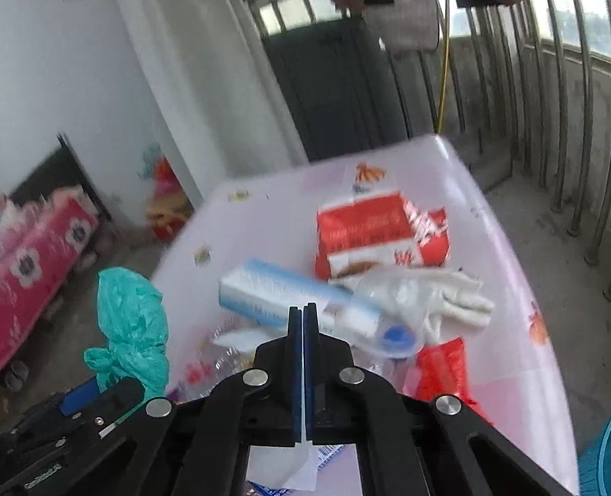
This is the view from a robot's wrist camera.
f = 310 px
**Question:** distance the pink table at pixel <498, 274> and the blue cap at pixel <391, 335>
No need to be exact.
**Answer:** Approx. 16cm.

**Question:** is the red wrapper at pixel <443, 371> behind the red snack bag at pixel <373, 235> depth-wise
**Answer:** No.

**Question:** What's the straight distance from the red snack bag at pixel <373, 235> over to the white glove at pixel <453, 300>? No need to be exact.
**Answer:** Approx. 11cm.

**Question:** Let me know the depth of the blue-white box at pixel <282, 290>. No need to be exact.
**Answer:** Approx. 30cm.

